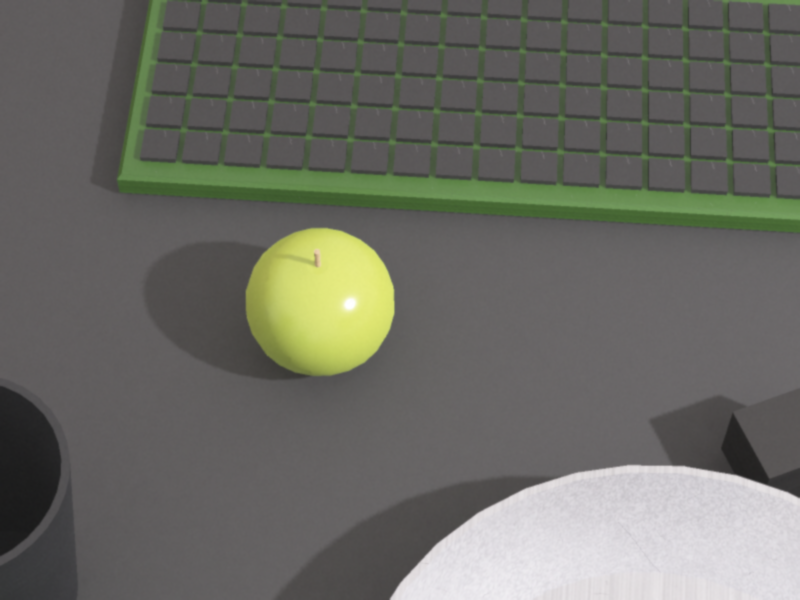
In the actual world, the surface at x=506, y=578 is how far from the surface at x=475, y=85? Use inches. 9.7 in
distance camera the surface at x=63, y=415
Use inches. 31.2 in
Give me the range from the camera to the surface at x=434, y=500. Use inches. 30.4 in
Which object lies further away from the lens, the surface at x=475, y=85 or the surface at x=506, y=578? The surface at x=475, y=85
From the camera, how far is the surface at x=760, y=433? Use inches. 29.6 in
Depth of the surface at x=610, y=14 from the viewer? Use inches. 35.0 in
How far does the surface at x=33, y=55 lie from the point of view of this shot? Use inches. 35.2 in
